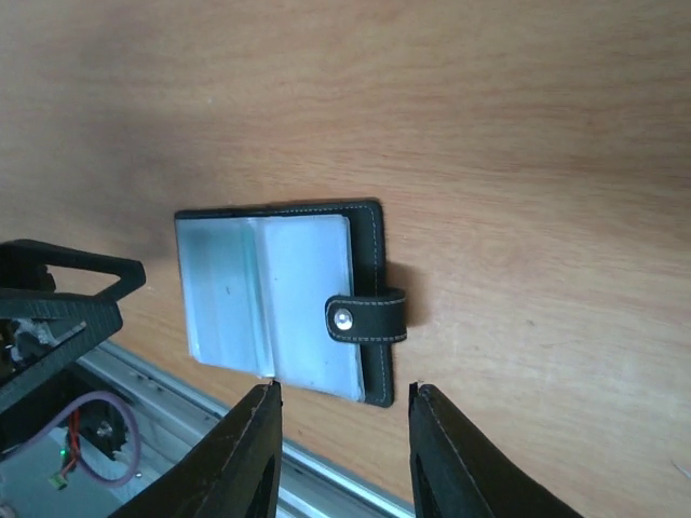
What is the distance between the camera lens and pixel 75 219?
0.368 metres

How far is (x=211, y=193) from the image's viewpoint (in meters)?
0.262

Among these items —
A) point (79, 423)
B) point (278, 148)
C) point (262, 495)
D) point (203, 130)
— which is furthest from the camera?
point (79, 423)

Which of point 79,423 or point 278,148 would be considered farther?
point 79,423

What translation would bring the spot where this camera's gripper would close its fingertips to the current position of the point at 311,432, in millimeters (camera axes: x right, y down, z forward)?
(-19, 71, 157)

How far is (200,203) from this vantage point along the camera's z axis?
27.0 centimetres

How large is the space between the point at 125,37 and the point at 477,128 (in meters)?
0.249

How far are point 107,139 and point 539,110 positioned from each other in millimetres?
299

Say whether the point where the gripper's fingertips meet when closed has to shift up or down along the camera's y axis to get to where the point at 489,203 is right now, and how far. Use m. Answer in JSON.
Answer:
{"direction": "up", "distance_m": 0.055}

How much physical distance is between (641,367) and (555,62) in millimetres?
113

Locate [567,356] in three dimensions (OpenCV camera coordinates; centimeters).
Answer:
(8.8, 3.9, 16.4)

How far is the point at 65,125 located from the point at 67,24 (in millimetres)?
77

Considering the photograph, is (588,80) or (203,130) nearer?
(588,80)

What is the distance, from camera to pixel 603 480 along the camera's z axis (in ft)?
0.542

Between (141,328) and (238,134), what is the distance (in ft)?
0.625

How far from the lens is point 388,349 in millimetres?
206

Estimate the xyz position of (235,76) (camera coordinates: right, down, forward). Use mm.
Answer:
(-59, -99, 233)

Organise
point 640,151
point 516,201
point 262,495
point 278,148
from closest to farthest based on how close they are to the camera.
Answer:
point 262,495, point 640,151, point 516,201, point 278,148

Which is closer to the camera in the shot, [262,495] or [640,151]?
[262,495]

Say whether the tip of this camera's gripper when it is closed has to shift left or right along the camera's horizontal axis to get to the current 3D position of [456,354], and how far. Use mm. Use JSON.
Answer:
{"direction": "right", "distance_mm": 50}

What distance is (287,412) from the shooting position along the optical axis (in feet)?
0.855

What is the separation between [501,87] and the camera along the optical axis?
0.523ft

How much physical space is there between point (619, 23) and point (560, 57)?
18 millimetres

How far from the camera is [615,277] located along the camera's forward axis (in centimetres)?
15.0

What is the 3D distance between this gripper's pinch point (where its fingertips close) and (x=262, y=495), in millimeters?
24

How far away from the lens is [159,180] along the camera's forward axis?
29.0 centimetres

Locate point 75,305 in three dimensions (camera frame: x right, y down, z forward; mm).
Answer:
(-123, 23, 193)
